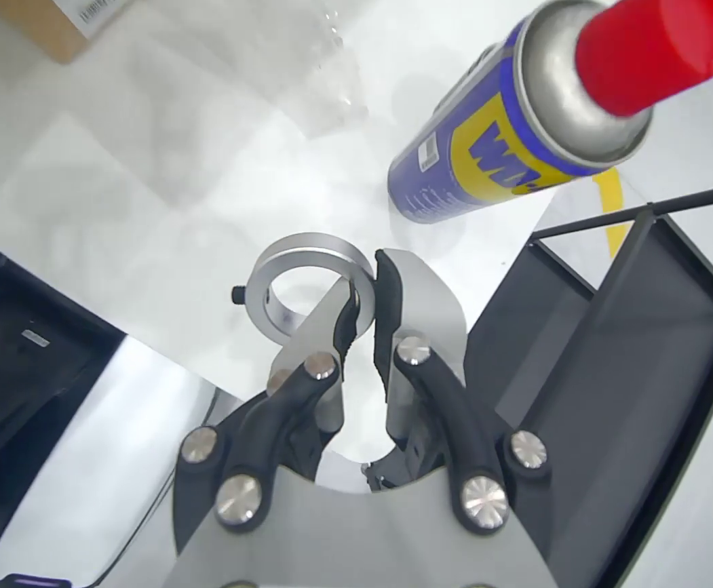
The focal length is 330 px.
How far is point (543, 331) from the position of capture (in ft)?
3.208

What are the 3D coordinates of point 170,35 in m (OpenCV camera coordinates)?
(-0.134, -0.184, 0.218)

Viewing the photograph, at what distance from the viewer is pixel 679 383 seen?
0.583 meters

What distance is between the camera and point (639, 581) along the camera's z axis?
1.226 meters

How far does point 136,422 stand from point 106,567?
23.6cm

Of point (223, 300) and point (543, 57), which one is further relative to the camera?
point (223, 300)

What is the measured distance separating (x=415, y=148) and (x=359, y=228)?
8.0 cm

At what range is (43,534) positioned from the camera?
427 millimetres

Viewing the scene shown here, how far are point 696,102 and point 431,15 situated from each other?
1.866 metres

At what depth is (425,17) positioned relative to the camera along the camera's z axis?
246 mm

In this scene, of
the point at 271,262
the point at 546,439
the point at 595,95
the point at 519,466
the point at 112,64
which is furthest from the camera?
the point at 546,439

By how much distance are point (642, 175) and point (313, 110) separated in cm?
151.4

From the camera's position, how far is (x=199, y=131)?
22.8 centimetres

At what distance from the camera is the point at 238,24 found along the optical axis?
0.224m

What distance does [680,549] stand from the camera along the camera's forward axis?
128.4 cm

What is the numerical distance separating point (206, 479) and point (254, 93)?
0.824ft

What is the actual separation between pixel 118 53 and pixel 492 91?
25.8 centimetres

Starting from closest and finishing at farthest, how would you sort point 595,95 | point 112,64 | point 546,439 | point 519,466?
1. point 519,466
2. point 595,95
3. point 112,64
4. point 546,439

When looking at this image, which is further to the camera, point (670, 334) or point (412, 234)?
point (670, 334)

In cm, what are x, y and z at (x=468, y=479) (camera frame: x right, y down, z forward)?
(2.1, 3.5, 5.9)

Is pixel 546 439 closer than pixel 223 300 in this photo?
No

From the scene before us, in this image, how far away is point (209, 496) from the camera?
0.066 m

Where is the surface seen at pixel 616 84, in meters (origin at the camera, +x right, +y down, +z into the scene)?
(0.077, -0.062, 0.083)
